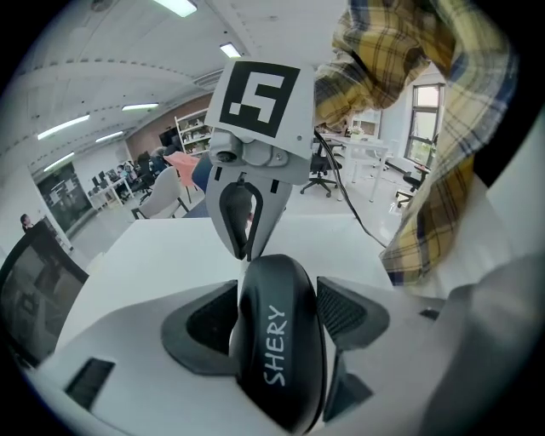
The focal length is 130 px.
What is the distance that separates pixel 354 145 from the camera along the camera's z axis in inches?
53.42

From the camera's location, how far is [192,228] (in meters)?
0.25

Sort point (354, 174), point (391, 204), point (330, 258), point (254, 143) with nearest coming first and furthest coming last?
1. point (254, 143)
2. point (330, 258)
3. point (391, 204)
4. point (354, 174)

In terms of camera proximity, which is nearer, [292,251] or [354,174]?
[292,251]

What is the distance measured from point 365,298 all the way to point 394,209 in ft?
7.65

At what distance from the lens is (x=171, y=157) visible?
162.7 centimetres

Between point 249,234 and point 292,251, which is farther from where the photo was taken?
point 292,251

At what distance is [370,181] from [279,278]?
2936mm

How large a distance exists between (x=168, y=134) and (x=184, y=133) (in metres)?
0.90

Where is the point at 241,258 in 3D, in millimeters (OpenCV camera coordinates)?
(-41, 50, 148)

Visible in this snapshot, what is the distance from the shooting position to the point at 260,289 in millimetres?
95

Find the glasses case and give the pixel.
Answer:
(280, 362)

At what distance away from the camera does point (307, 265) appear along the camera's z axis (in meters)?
0.17

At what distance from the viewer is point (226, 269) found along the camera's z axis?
0.570 ft

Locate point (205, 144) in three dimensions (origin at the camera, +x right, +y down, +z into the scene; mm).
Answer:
(-2276, -2381, 3585)

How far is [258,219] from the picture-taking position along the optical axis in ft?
0.43

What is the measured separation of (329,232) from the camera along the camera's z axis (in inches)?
8.56

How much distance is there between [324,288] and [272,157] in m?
0.12
